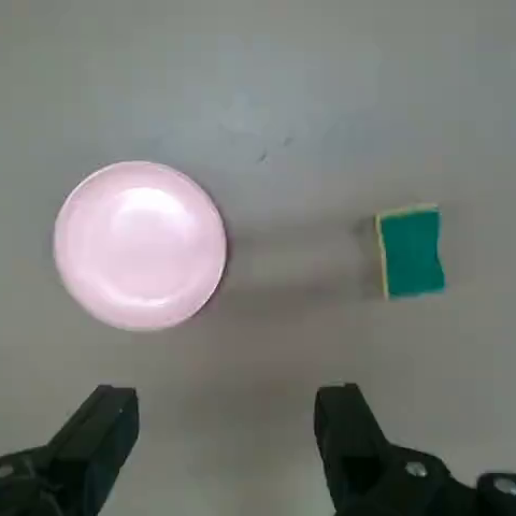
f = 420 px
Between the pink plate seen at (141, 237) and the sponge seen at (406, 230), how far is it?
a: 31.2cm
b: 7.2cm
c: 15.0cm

a

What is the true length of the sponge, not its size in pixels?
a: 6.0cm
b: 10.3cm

b

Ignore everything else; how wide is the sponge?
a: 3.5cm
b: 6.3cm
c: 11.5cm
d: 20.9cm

b

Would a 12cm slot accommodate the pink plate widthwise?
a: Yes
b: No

b

